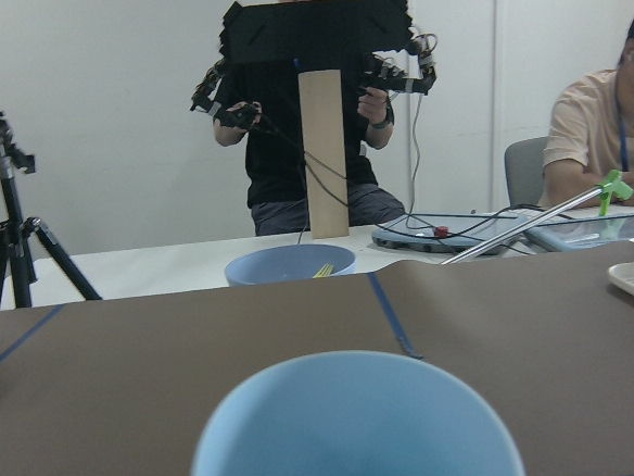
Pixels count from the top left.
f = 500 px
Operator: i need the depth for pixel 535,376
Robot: 38.6 centimetres.
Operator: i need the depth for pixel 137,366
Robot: 46.0 centimetres.
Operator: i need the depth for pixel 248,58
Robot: 114.1 centimetres.
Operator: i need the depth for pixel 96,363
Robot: 47.2 centimetres.
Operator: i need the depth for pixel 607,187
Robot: 111.8 centimetres.
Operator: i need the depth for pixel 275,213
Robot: 154.5 centimetres.
